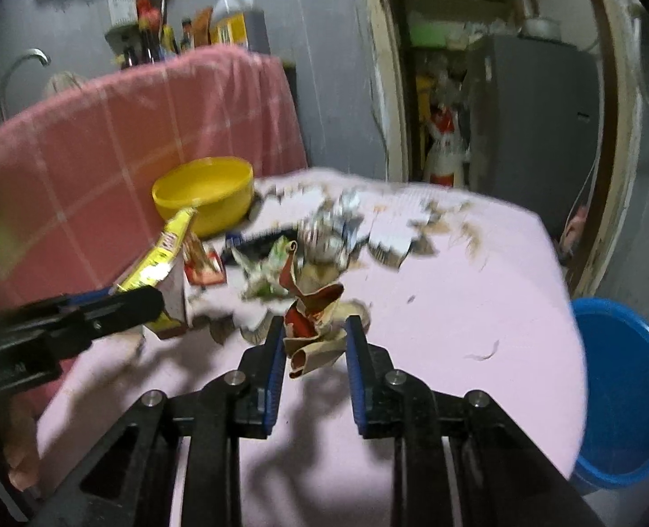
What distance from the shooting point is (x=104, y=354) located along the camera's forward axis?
0.180 metres

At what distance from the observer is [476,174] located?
1178 millimetres

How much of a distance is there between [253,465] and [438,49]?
1908mm

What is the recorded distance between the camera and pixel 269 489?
0.102 meters

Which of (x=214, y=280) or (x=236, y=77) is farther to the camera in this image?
(x=236, y=77)

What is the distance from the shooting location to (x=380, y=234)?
0.254 m

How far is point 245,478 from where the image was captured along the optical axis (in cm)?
10.7

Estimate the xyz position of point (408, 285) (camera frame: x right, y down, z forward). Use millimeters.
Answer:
(64, 17, 205)

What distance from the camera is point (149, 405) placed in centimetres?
6.0

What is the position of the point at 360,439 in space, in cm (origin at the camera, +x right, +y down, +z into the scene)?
(1.9, 9.1, 12.0)

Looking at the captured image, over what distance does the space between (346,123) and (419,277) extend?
564mm

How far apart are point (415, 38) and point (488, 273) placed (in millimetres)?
1728

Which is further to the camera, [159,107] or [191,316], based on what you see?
[159,107]

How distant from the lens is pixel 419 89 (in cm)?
120.7

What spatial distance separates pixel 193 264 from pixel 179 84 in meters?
0.277

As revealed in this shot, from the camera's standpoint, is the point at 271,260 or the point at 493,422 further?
the point at 271,260

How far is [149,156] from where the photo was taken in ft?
0.959
